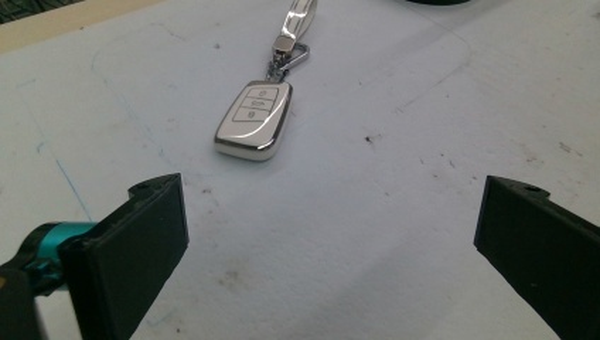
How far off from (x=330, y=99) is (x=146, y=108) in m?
0.137

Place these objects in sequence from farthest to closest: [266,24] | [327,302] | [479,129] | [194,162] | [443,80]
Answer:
[266,24] → [443,80] → [479,129] → [194,162] → [327,302]

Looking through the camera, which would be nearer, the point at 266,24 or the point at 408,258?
the point at 408,258

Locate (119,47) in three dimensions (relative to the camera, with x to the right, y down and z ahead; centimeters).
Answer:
(-15.4, -10.4, 25.9)

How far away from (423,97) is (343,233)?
137 mm

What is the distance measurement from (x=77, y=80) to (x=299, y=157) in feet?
0.608

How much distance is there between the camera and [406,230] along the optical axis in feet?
0.599

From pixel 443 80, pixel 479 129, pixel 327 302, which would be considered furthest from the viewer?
pixel 443 80

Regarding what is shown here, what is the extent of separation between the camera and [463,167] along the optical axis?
209 mm

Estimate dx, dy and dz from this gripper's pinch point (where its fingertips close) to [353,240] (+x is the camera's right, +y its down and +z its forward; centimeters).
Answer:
(2.1, 3.3, 6.4)

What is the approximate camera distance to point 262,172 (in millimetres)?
199

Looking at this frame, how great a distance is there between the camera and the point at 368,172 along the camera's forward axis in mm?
204

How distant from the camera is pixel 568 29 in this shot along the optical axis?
31.3cm

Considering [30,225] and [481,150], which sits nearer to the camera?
[30,225]

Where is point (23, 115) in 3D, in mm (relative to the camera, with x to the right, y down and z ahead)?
(-195, -39, 215)

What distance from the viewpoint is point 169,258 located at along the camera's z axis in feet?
0.275

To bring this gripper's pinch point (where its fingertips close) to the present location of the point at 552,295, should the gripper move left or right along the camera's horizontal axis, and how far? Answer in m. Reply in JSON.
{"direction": "right", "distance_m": 0.050}

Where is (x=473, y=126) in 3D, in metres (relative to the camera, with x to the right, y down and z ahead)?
(0.130, -0.033, 0.230)

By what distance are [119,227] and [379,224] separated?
148 mm

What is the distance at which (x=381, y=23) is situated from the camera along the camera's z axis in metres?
0.299

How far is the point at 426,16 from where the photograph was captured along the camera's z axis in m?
0.311

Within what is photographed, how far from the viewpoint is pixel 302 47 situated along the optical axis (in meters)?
0.265

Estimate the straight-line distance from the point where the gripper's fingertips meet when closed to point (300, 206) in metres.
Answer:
0.076

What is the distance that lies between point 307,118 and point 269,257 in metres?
0.106

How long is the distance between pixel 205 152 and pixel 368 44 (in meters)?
0.178

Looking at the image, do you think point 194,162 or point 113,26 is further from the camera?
point 113,26

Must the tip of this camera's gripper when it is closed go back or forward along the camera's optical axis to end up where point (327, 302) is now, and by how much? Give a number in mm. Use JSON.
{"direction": "forward", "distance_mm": 45}
